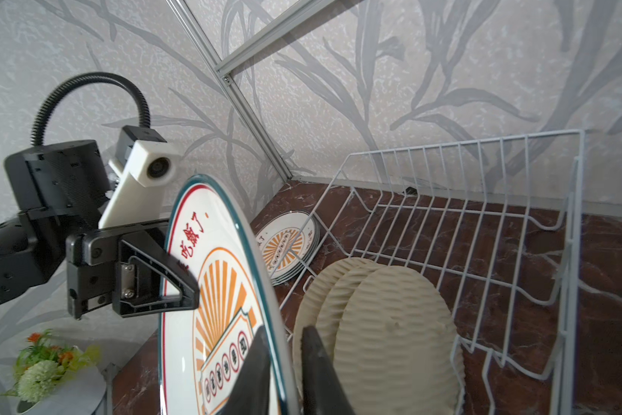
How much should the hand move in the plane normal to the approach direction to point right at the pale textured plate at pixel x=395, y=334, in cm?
Right: 10.6 centimeters; down: 13.4 centimeters.

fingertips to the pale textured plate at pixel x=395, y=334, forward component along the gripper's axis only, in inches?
3.9 inches.

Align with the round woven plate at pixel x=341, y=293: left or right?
Right.

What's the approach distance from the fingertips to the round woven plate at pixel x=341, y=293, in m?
0.127 meters.

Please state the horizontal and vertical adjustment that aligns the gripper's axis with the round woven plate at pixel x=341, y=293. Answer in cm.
Right: 5.7 centimeters; down: 11.6 centimeters.

